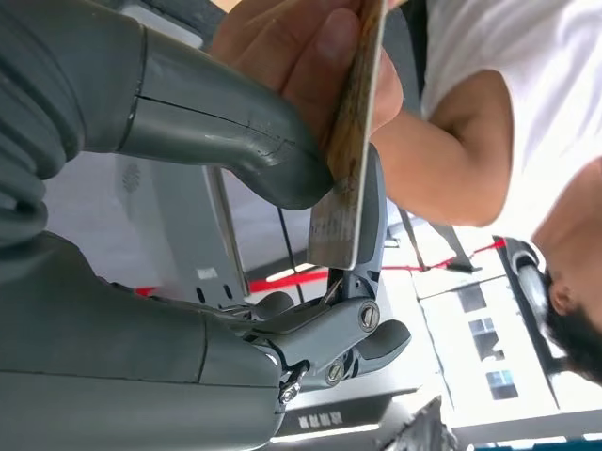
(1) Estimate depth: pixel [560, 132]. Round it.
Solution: 53 cm
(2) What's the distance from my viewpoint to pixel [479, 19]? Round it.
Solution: 56 cm
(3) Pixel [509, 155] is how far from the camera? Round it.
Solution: 52 cm
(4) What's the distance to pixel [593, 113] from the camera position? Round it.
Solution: 54 cm
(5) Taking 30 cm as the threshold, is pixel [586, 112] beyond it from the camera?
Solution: yes
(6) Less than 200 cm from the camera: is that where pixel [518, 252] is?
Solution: yes
